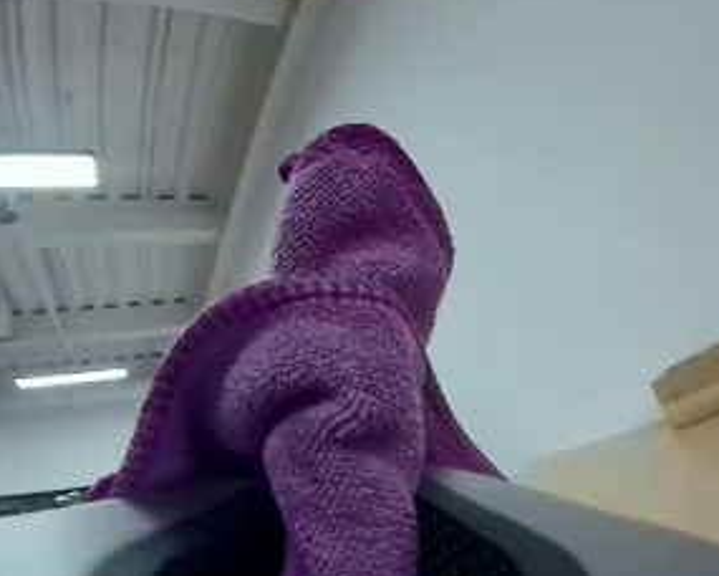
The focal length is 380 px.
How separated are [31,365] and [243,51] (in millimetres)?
3654

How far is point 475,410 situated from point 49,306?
3.358 meters

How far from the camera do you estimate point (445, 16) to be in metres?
0.879

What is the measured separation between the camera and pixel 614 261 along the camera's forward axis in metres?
0.631

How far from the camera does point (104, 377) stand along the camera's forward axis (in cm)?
334.1

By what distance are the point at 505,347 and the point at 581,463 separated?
33.3 centimetres

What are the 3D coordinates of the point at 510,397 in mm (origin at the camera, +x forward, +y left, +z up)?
(852, -355, -259)

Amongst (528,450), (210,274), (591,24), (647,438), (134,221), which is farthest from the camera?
(210,274)

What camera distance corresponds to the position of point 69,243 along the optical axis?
209.8 centimetres

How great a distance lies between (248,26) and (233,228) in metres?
1.192

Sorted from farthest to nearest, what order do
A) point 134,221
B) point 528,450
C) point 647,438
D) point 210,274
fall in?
point 210,274, point 134,221, point 528,450, point 647,438

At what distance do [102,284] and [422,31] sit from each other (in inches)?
123.48

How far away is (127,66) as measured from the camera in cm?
155.2

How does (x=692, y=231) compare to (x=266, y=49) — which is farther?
(x=266, y=49)

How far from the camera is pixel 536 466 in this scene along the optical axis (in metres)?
0.702

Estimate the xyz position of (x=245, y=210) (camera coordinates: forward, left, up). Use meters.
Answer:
(2.242, 0.692, 0.468)

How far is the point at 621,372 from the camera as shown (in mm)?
627

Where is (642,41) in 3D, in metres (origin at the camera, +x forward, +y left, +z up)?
(0.515, -0.504, 0.431)

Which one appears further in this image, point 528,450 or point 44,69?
point 44,69

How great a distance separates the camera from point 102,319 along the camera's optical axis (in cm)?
313.4

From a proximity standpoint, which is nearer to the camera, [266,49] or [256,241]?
[266,49]

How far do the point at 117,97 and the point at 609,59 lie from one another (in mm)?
2125

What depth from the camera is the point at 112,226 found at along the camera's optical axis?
2.187m
